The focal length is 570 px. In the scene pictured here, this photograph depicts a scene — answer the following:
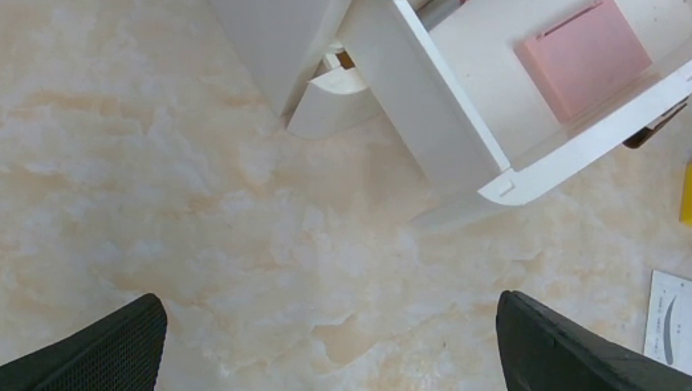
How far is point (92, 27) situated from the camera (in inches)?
14.28

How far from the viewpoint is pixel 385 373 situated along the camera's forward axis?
0.360m

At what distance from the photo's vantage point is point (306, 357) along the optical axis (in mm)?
349

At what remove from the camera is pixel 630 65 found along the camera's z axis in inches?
13.69

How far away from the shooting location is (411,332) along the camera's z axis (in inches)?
14.62

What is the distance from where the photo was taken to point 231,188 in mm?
362

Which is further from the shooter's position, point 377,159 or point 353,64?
point 377,159

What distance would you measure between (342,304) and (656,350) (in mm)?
241

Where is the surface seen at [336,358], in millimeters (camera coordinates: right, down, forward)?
(-6, 102, 354)

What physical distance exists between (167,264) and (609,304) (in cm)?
31.1

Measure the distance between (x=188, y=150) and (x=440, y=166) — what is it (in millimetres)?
164

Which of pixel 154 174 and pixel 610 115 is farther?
pixel 154 174

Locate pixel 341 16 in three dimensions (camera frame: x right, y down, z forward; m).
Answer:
(-0.003, -0.085, 0.279)

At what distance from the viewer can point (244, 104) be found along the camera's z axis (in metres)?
0.378

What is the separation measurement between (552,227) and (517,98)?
5.03 inches

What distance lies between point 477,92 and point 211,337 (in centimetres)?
21.0

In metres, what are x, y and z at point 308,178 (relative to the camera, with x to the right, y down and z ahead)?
(-0.025, -0.011, 0.378)

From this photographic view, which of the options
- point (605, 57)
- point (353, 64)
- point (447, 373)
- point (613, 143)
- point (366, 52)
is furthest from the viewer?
point (447, 373)

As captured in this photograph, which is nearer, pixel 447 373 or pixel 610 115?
pixel 610 115

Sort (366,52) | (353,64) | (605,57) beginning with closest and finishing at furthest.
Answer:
(366,52), (353,64), (605,57)

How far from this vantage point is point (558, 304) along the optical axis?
0.406 m

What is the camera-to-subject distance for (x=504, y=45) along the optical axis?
33.7 cm

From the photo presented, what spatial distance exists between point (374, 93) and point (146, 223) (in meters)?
0.157
